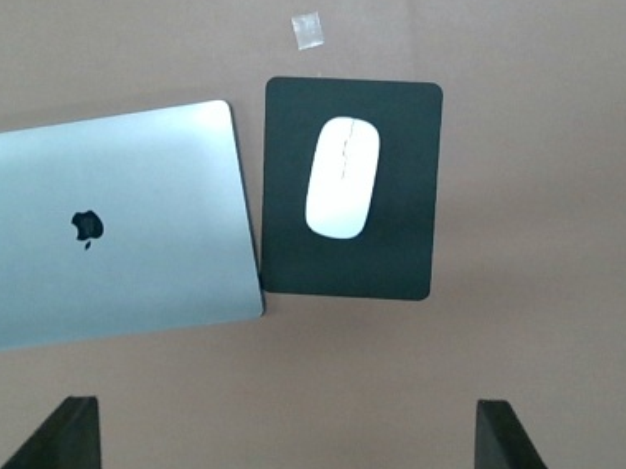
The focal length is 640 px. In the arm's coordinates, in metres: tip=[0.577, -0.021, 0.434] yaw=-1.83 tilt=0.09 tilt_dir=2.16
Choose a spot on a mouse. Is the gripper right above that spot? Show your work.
Mouse: at (341, 186)
Spot straight below the gripper: (347, 166)
Gap right in the picture ≈ -0.005 m
Gap up in the picture ≈ -0.019 m
Picture right, in the arm's axes = (cos(yaw), sin(yaw)) = (cos(-1.83), sin(-1.83)) = (-0.256, -0.967)
Picture up, in the arm's axes = (-sin(yaw), cos(yaw)) = (0.967, -0.256)
Move = gap right × picture right + gap up × picture up = -0.005 × (-0.256, -0.967) + (-0.019) × (0.967, -0.256) = (-0.017, 0.010) m
Target = tip + move = (0.577, -0.021) + (-0.017, 0.010) = (0.560, -0.011) m
Length of the move = √((-0.017)² + 0.010²) = 0.01972 m
Lined up (within 0.02 m)? 0.01972 < 0.02, so yes
